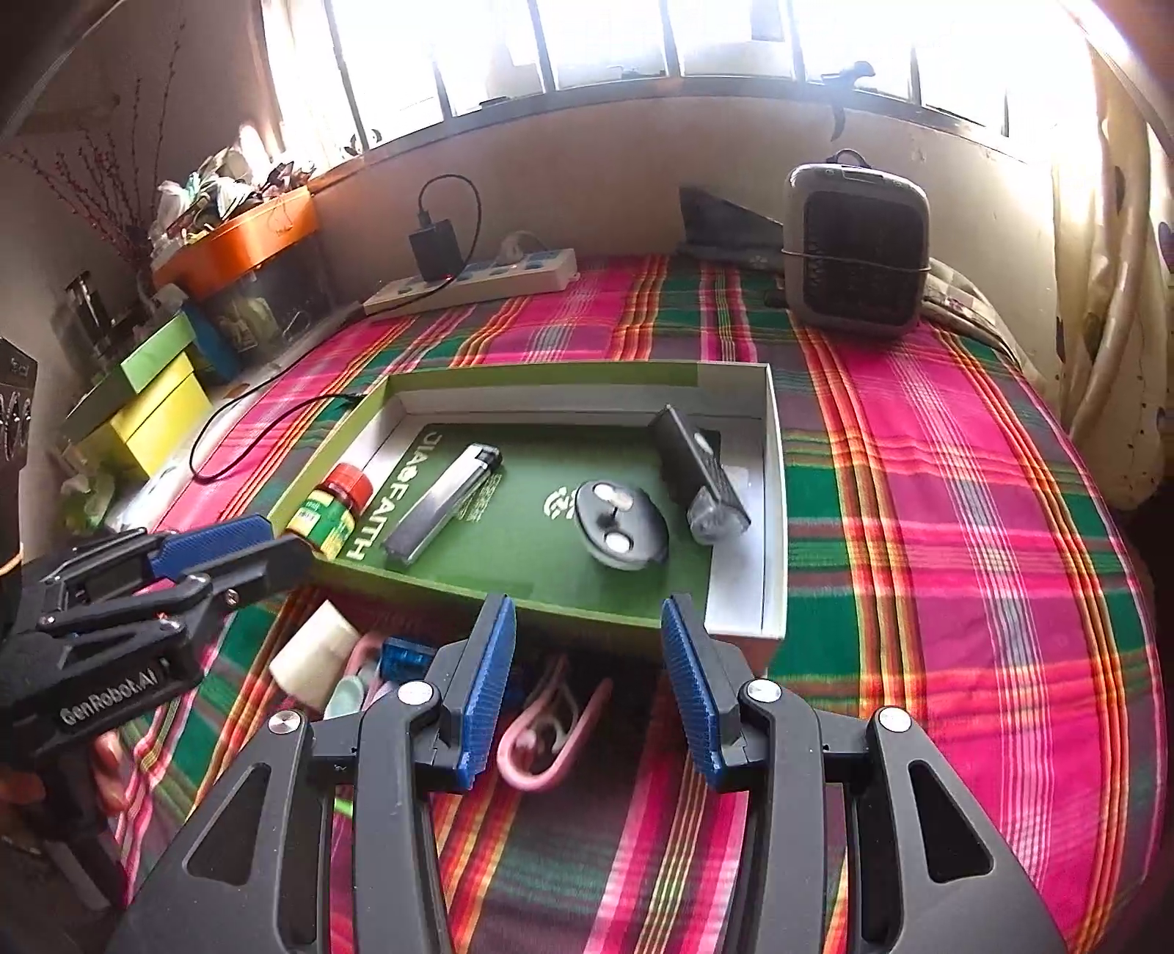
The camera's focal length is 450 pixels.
1. How far is the object located at (618, 525) to the object located at (696, 469)?
About 3.9 cm, straight-line.
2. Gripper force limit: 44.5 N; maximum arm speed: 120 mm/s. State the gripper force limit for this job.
44.5 N
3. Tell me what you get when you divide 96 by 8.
Dividing 96 by 8 gives 12.
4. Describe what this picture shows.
A black gripper with blue pads is held in front of a shallow green box of small items on a colourful striped cloth, with a second gripper at the left and a bright window behind.
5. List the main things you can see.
Grippers, green box, red-capped bottle, pink clips, power strip, striped cloth, window, curtain
